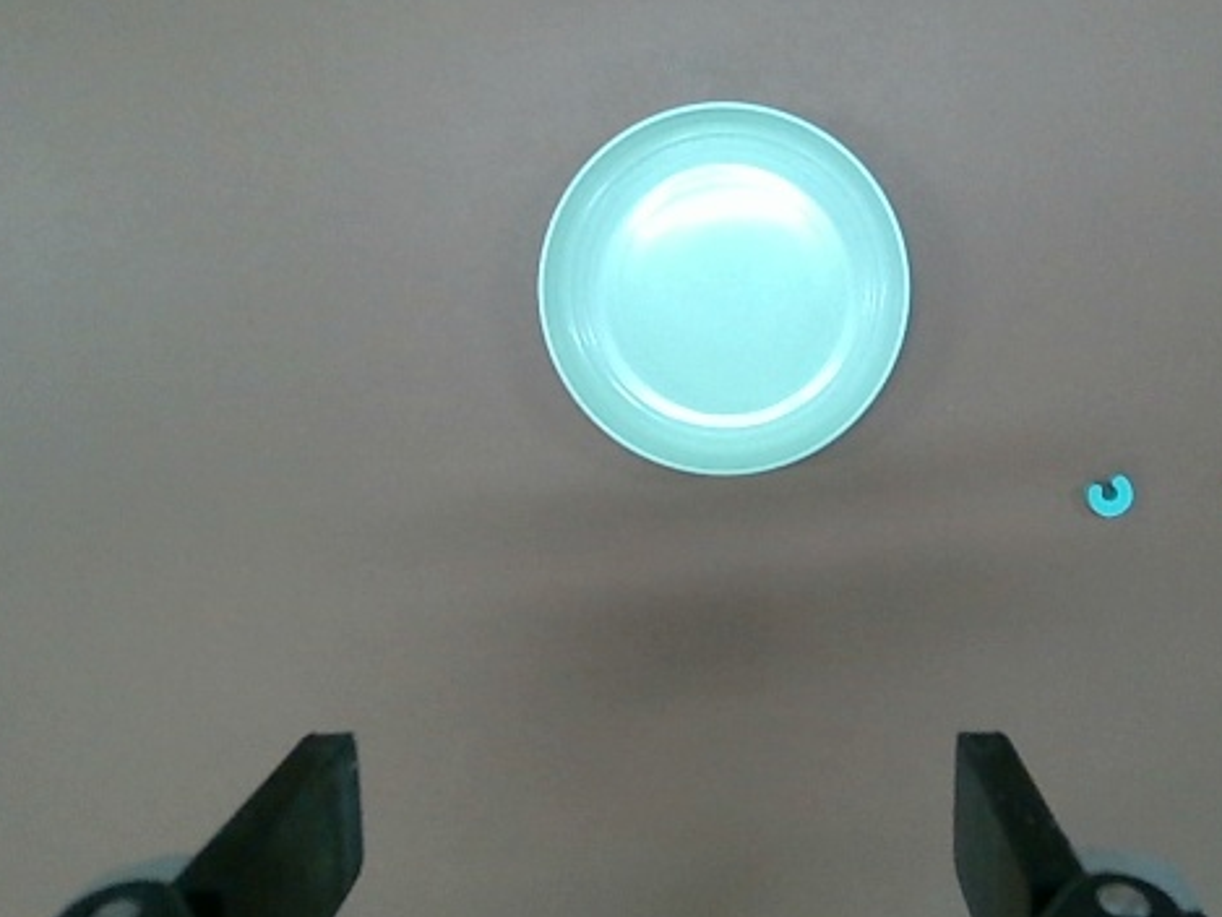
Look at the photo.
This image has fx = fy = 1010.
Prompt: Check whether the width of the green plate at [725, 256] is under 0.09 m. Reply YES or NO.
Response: NO

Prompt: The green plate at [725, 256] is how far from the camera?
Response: 55.0 cm

